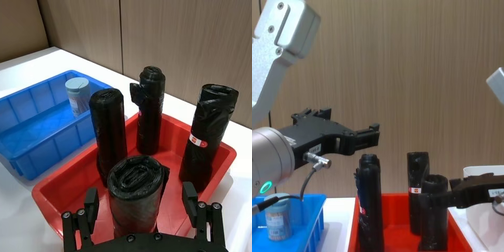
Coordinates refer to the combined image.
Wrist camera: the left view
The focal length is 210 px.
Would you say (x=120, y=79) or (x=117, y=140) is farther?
(x=120, y=79)

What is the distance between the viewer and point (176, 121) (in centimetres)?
35.5

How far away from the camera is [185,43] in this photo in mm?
450

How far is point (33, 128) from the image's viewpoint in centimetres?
45.5

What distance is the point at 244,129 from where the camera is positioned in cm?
44.4

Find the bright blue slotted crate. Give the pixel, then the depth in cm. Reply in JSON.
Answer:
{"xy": [10, 133], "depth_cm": 44.2}

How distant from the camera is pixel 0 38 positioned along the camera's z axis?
0.69 m

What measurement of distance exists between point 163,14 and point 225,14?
0.14 meters

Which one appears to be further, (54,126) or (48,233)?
(54,126)

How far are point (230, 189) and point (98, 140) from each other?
0.23 meters

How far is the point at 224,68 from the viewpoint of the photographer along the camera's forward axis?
41.8 cm

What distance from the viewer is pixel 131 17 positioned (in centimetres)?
51.3

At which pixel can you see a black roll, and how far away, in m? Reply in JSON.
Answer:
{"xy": [136, 192], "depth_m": 0.153}

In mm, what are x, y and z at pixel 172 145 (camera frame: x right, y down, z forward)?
(86, 37, 383)

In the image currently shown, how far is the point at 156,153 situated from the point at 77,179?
15.6cm

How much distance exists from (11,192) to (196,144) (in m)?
0.30

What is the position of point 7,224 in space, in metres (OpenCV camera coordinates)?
(-0.169, 0.141, 0.299)

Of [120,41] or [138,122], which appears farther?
[120,41]

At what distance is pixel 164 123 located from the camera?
36.8 cm
